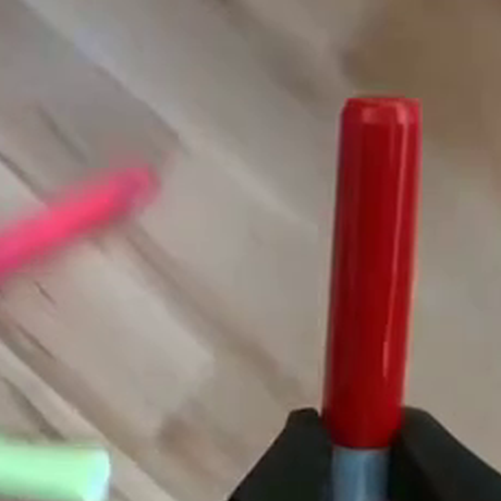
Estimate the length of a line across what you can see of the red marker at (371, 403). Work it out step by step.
Physical span ≈ 1.0 cm
Opposite edges: (325, 400), (401, 405)
Span in the image = √((401 − 325)² + (405 − 400)²) = 76 px
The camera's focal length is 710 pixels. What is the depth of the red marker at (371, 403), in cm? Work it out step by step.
Distance = focal length × physical span / span in the image = 710 × 1.0 / 76 = 9.3 cm
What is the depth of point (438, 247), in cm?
20.6
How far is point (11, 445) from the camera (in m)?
0.217
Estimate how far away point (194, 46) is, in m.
0.215
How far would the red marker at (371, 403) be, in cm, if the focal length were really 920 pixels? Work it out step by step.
Distance = focal length × physical span / span in the image = 920 × 1.0 / 76 = 12.1 cm
